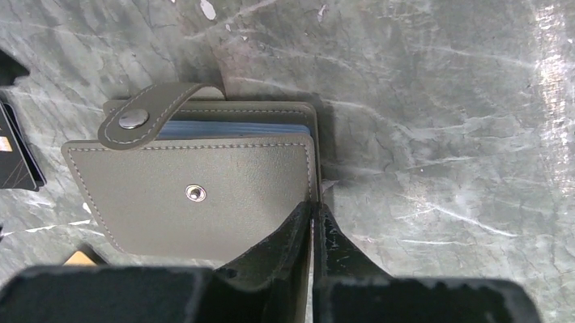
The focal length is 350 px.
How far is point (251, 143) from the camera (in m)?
0.135
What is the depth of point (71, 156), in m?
0.143
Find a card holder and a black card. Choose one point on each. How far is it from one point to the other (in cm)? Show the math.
Card holder: at (191, 198), depth ≈ 15.0 cm
Black card: at (12, 171), depth ≈ 19.5 cm
Difference in the image plane ≈ 12.0 cm
Depth difference = 19.5 - 15.0 = 4.5 cm
Straight-line distance = √(difference in the image plane² + depth difference²) = √(12.0² + 4.5²) = 12.8 cm
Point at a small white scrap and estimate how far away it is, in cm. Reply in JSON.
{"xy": [208, 9], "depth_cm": 13.9}
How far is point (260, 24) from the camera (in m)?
0.138
